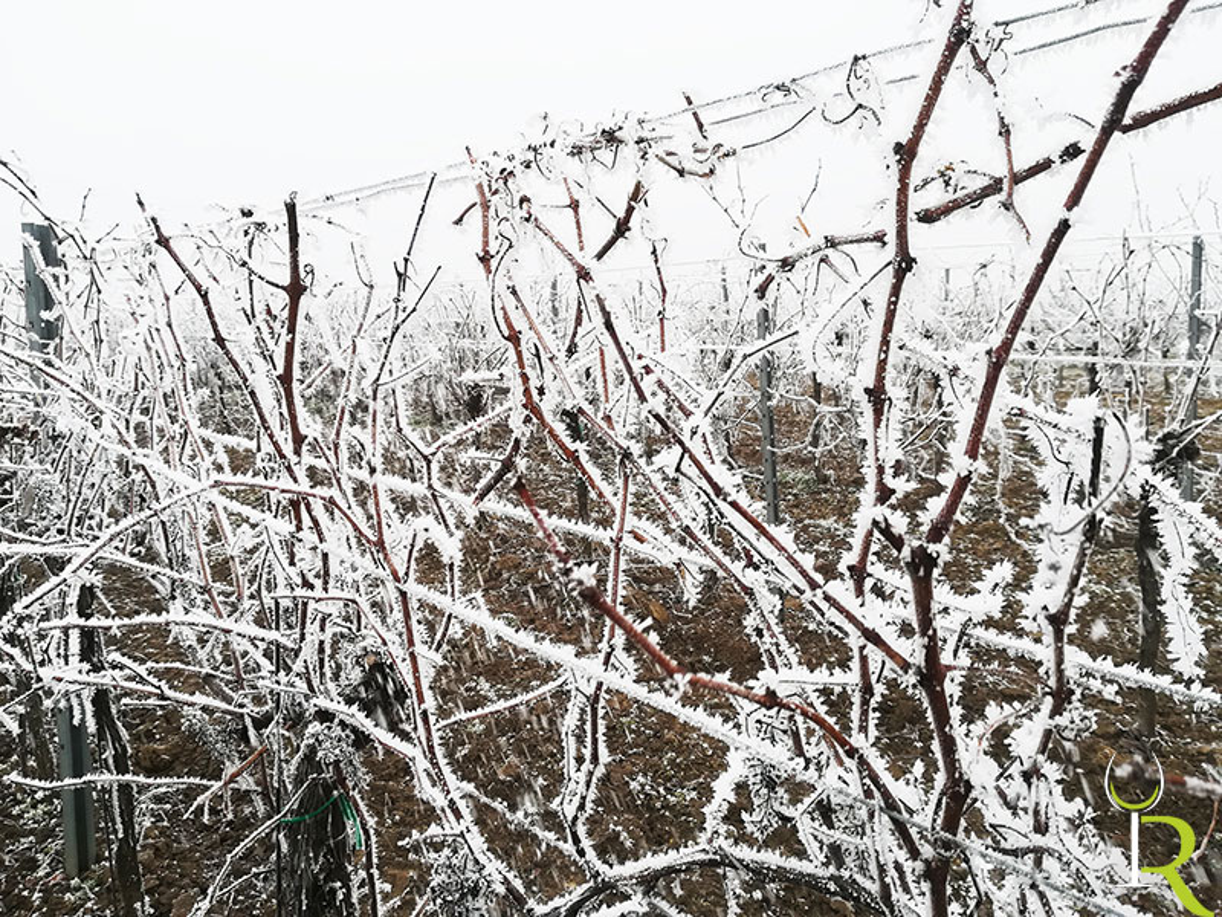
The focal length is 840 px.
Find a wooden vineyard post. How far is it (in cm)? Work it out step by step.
Position in the image: (72, 709)
Edges: (35, 223), (81, 870)
Span in pixels = √((81 − 35)² + (870 − 223)²) = 649 px
Physical span ≈ 196.7 cm
Distance from the camera = focal length × physical span / span in pixels = 840 × 196.7 / 649 = 254.6 cm
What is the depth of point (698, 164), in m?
1.210
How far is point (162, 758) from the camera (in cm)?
358.5
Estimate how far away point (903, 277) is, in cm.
83.1
